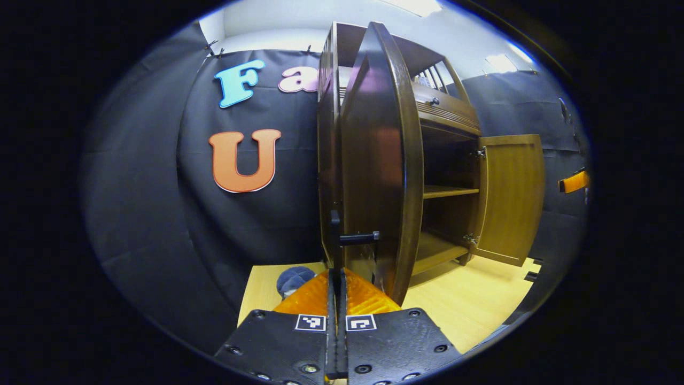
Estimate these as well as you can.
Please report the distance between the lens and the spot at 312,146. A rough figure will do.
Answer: 69 cm
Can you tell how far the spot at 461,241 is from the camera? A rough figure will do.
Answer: 54 cm
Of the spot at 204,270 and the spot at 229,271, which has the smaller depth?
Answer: the spot at 204,270
